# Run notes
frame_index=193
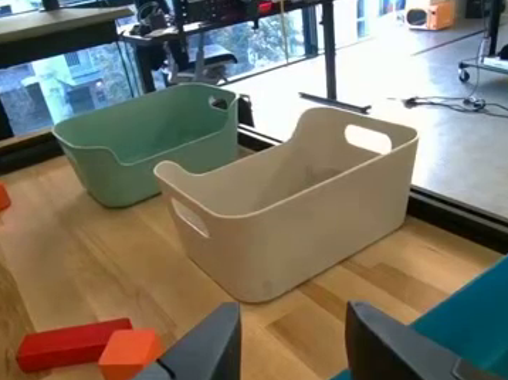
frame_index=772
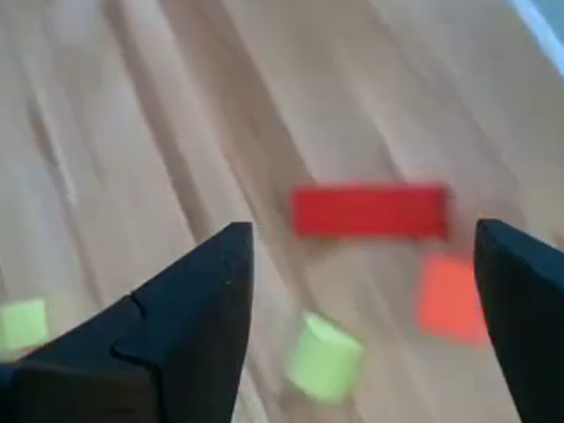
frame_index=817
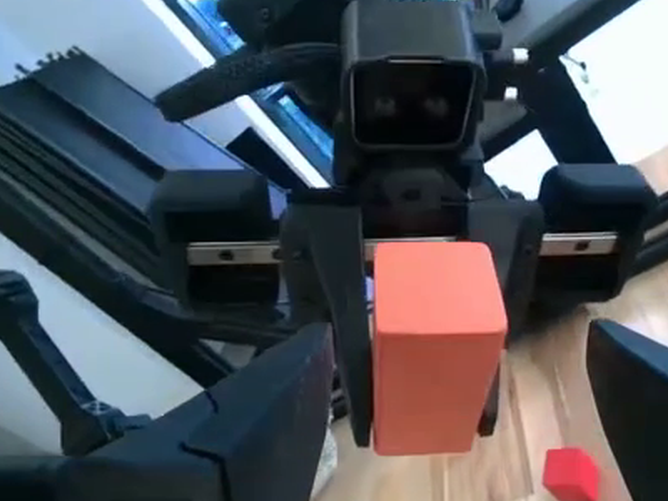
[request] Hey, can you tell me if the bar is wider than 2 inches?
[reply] no
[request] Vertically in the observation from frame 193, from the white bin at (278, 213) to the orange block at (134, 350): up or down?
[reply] down
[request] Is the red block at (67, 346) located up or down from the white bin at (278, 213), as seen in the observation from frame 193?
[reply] down
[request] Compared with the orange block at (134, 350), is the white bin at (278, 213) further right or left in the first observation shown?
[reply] right
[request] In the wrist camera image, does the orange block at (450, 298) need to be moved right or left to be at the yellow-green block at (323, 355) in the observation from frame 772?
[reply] left
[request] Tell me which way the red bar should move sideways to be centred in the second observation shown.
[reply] left
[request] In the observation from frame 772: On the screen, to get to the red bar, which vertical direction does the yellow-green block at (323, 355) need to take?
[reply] up
